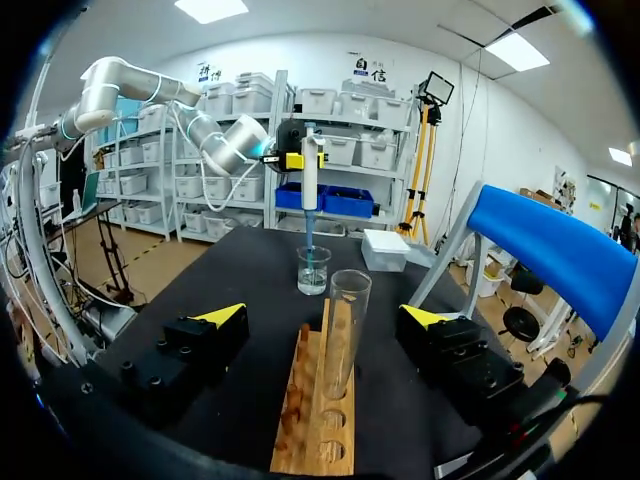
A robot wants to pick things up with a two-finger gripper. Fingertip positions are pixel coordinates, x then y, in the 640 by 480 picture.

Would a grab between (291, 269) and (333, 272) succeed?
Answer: Yes

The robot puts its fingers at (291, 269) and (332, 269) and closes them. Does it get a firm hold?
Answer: Yes

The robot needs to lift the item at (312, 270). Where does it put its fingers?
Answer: [[292, 272], [332, 275]]

